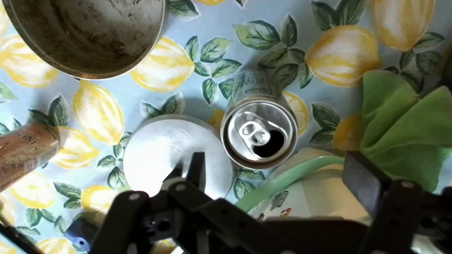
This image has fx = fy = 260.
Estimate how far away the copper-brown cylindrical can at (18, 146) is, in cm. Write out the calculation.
Actual span ≈ 5.3 cm
Edges: (9, 132), (33, 169)
Span in the image = √((33 - 9)² + (169 - 132)²) = 44 px
Depth = focal length · actual span / span in the image = 260 · 5.3 / 44 = 31.3 cm
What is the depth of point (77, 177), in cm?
39.4
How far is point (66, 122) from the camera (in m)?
0.361
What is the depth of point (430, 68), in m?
0.299
